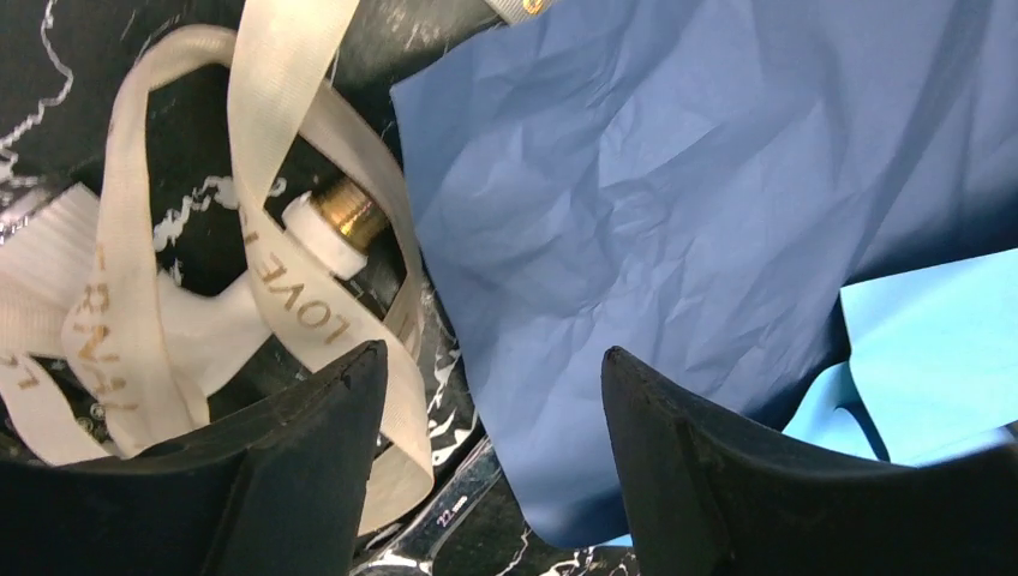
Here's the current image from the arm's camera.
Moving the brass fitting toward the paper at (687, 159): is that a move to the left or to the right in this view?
right
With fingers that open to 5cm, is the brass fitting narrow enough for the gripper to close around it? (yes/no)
yes
